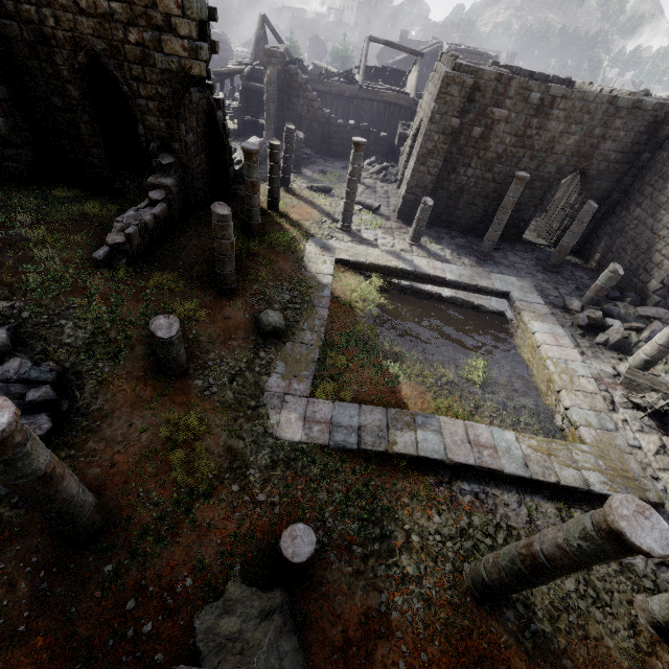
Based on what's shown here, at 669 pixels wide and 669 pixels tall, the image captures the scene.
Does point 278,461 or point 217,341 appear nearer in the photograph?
point 278,461

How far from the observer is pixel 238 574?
556cm

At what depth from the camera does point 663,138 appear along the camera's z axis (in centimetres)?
1476

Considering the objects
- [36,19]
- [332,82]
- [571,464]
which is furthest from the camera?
[332,82]

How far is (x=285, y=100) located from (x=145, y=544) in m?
26.5

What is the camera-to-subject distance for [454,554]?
650cm

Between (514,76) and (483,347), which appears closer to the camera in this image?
(483,347)

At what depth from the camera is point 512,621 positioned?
19.2 feet

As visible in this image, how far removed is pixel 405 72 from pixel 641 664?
1613 inches

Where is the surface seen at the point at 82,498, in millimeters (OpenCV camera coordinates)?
(-3653, 2367, 4840)

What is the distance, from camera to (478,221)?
1819 centimetres

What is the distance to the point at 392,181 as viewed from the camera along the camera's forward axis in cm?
2256

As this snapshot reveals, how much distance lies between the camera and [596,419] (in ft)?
31.1

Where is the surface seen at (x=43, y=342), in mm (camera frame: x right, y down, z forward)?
(-6398, 172, 7352)

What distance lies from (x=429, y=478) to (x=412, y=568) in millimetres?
1942

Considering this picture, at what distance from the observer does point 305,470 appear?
23.6 ft

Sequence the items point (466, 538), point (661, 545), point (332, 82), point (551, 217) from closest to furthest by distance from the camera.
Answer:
point (661, 545)
point (466, 538)
point (551, 217)
point (332, 82)

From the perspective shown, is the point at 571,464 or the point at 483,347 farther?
the point at 483,347

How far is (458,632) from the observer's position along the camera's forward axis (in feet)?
18.2

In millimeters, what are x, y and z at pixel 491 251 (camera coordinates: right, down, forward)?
(7598, -4014, 16156)

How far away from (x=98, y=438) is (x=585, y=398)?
1258 centimetres

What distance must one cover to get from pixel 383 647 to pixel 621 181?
2109 centimetres

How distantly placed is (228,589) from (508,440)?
6.93m
